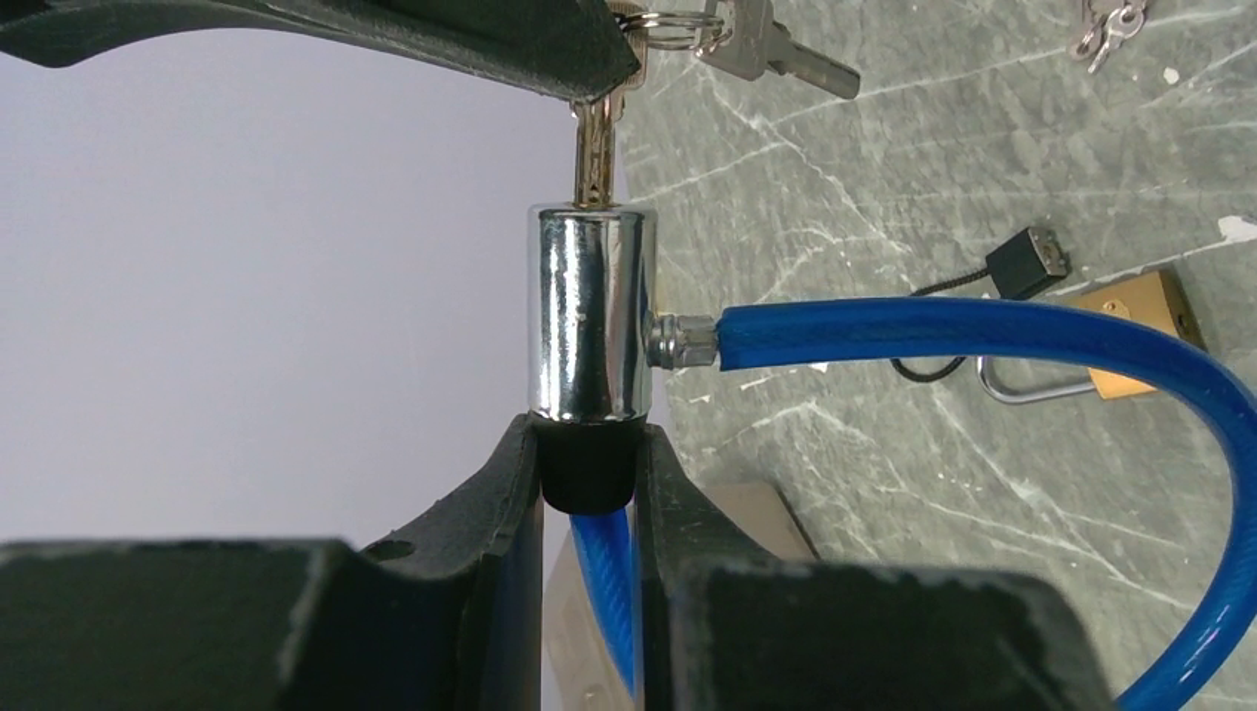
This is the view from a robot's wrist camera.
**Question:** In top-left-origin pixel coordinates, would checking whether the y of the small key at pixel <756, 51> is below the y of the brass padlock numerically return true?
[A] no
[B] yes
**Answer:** [B]

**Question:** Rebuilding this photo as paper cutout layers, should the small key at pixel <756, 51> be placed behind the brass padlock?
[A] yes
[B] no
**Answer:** [B]

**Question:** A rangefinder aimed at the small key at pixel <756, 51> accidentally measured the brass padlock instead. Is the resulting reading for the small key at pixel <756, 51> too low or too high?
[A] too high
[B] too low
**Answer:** [A]

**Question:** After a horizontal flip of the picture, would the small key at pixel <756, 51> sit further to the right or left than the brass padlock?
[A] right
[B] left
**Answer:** [A]

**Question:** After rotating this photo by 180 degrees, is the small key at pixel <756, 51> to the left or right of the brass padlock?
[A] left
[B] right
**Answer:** [B]

